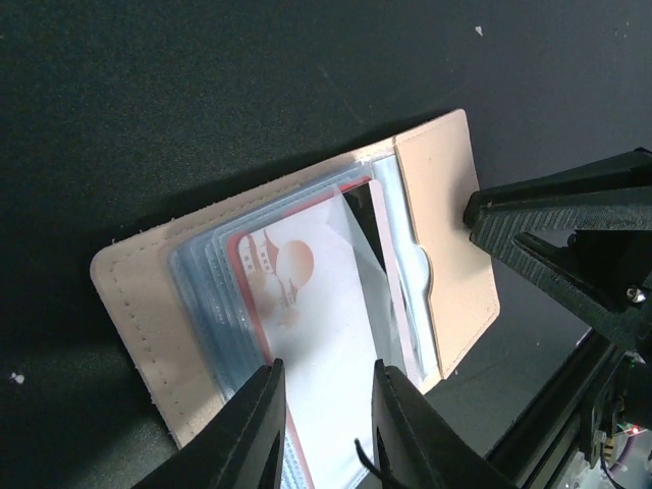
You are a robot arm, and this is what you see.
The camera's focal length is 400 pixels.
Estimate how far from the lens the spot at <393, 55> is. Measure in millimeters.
144 mm
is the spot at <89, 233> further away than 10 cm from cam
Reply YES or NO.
NO
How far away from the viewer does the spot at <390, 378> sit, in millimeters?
82 mm
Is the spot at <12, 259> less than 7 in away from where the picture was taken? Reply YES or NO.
YES
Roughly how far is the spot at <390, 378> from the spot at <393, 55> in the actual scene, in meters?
0.116 m
